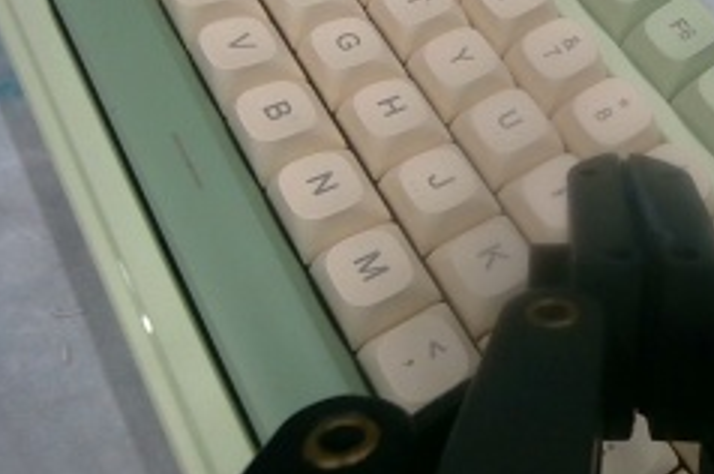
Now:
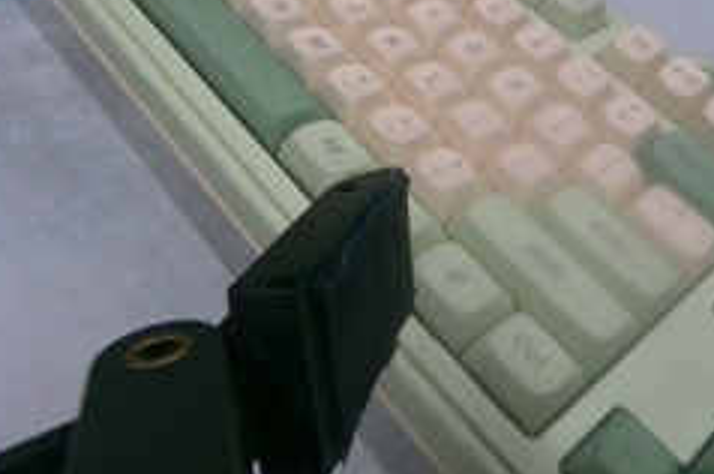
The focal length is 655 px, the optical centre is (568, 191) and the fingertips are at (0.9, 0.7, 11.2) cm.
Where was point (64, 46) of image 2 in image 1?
[46, 193]
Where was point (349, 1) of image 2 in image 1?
[433, 166]
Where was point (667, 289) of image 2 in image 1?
out of view
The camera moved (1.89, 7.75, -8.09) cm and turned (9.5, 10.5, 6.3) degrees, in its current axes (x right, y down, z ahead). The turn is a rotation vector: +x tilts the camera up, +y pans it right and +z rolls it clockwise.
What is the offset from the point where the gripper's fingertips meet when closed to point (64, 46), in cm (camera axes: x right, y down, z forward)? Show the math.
Same point in image 1: (46, 193)
Lens distortion: small
Corrected for the turn = (46, 193) rotated by (-9.5, -10.5, -6.3) degrees = (-193, 392)
Disparity in y = 392 − 46 = 346 px
Pixels from centre = 392 − 191 = 201 px
Depth = (focal length × move down − pixels from centre × move ahead) ÷ disparity = (655 × 7.75 − 201 × (-8.09)) ÷ 346 = (5076.25 − (-1626.09)) ÷ 346 = 6702.34 ÷ 346 = 19.4 cm
Right of the camera ≈ -15.1 cm
Down from the camera ≈ -4.4 cm
From the fingertips = (right, down, depth) − fingertips = (-15.1, -4.4, 19.4) − (0.9, 0.7, 11.2) = (-16.0, -5.1, 8.2) cm
Would closing now pinch that exact spot? no
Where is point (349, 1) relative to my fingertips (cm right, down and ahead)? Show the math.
Same point in image 1: (433, 166)
Lens distortion: small
Corrected for the turn = (433, 166) rotated by (-9.5, -10.5, -6.3) degrees = (303, 300)
Disparity in y = 300 − 1 = 299 px
Pixels from centre = 300 − 191 = 109 px
Depth = (focal length × move down − pixels from centre × move ahead) ÷ disparity = (655 × 7.75 − 109 × (-8.09)) ÷ 299 = (5076.25 − (-881.81)) ÷ 299 = 5958.06 ÷ 299 = 19.9 cm
Right of the camera = (x − centre x) × depth ÷ focal length = (349 − 568) × 19.9 ÷ 655 = -6.7 cm
Down from the camera = (y − centre y) × depth ÷ focal length = (1 − 191) × 19.9 ÷ 655 = -5.8 cm
From the fingertips = (right, down, depth) − fingertips = (-6.7, -5.8, 19.9) − (0.9, 0.7, 11.2) = (-7.6, -6.5, 8.7) cm
Would closing now pinch that exact spot? no
